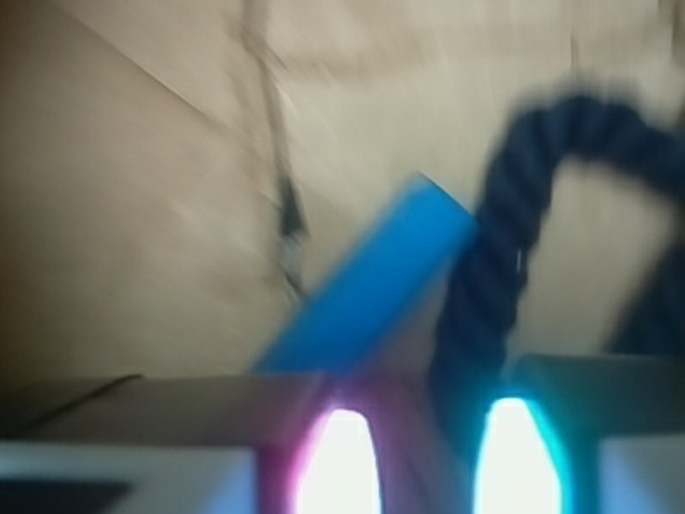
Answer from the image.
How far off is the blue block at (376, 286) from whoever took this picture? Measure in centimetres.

13.2

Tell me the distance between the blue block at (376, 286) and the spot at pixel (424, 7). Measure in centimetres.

6.7

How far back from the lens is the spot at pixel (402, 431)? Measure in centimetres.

14.5

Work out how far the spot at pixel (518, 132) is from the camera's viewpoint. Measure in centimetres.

12.6

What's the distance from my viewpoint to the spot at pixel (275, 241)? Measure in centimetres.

14.3

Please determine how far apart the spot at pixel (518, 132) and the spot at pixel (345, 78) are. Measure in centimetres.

4.3

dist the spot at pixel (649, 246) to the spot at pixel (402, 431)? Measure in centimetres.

7.7

